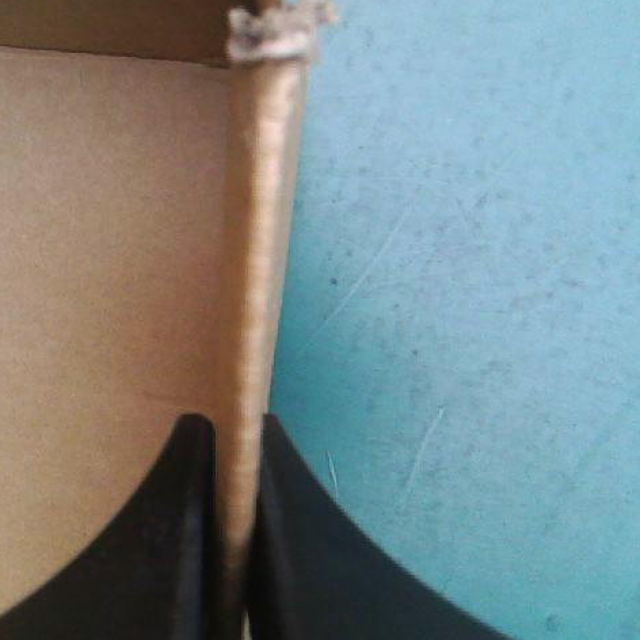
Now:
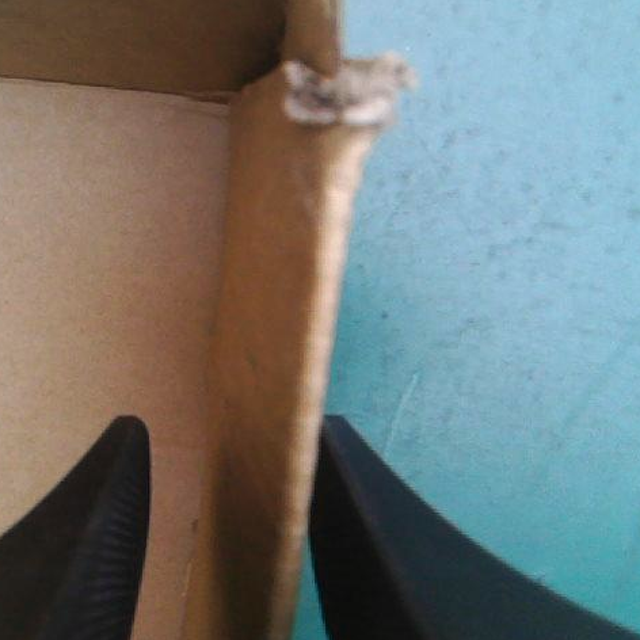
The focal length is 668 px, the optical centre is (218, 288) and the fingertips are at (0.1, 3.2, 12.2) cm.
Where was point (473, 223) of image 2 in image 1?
[500, 274]
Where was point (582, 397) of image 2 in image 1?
[593, 444]
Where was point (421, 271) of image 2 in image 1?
[451, 314]
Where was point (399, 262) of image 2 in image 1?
[431, 304]
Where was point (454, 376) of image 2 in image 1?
[477, 413]
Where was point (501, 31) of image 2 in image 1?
[530, 114]
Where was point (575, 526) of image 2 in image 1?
[584, 569]
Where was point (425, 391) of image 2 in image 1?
[449, 425]
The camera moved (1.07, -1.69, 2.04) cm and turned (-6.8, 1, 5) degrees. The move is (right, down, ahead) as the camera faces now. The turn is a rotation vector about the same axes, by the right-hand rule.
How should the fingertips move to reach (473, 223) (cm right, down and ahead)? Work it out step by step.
Same point in image 1: (500, 274)
Lens distortion: small
Without the rotation = (500, 274) rotated by (6.8, -1, -5) degrees = (484, 170)
Shift in y = 170 − 223 = -53 px
Pixels from centre = 170 − 288 = -118 px
Depth = (focal length × move down − pixels from centre × move ahead) / shift = (668 × (-1.69) − (-118) × 2.04) / (-53) = (-1128.92 − (-240.72)) / (-53) = -888.2 / (-53) = 16.8 cm
Right of the camera = (x − centre x) × depth / focal length = (473 − 218) × 16.8 / 668 = 6.4 cm
Down from the camera = (y − centre y) × depth / focal length = (223 − 288) × 16.8 / 668 = -1.6 cm
Offset = (right, down, depth) − fingertips = (6.4, -1.6, 16.8) − (0.1, 3.2, 12.2) = (6.3, -4.8, 4.6) cm
Between the fingers? no
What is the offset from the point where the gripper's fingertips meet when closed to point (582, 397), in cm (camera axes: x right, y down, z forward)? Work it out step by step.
Same point in image 1: (593, 444)
Lens distortion: small
Without the rotation = (593, 444) rotated by (6.8, -1, -5) degrees = (580, 330)
Shift in y = 330 − 397 = -67 px
Pixels from centre = 330 − 288 = 42 px
Depth = (focal length × move down − pixels from centre × move ahead) / shift = (668 × (-1.69) − 42 × 2.04) / (-67) = (-1128.92 − 85.68) / (-67) = -1214.6 / (-67) = 18.1 cm
Right of the camera = (x − centre x) × depth / focal length = (582 − 218) × 18.1 / 668 = 9.9 cm
Down from the camera = (y − centre y) × depth / focal length = (397 − 288) × 18.1 / 668 = 3.0 cm
Offset = (right, down, depth) − fingertips = (9.9, 3.0, 18.1) − (0.1, 3.2, 12.2) = (9.8, -0.2, 5.9) cm
Between the fingers? no
